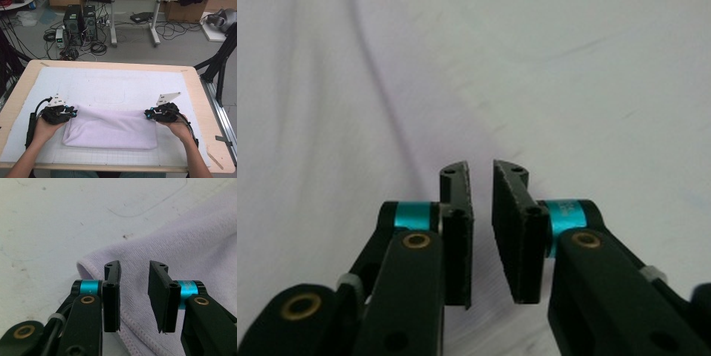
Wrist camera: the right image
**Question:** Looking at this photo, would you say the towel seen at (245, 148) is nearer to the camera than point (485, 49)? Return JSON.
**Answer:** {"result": true}

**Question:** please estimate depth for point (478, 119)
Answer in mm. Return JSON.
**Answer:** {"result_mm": 185}

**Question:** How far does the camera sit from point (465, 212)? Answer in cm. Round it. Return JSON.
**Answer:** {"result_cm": 8}

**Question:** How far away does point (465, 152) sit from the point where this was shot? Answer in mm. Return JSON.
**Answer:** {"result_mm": 173}

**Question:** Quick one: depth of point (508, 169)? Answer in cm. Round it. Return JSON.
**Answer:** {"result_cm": 11}

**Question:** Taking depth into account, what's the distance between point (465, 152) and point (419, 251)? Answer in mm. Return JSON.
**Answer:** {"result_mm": 112}

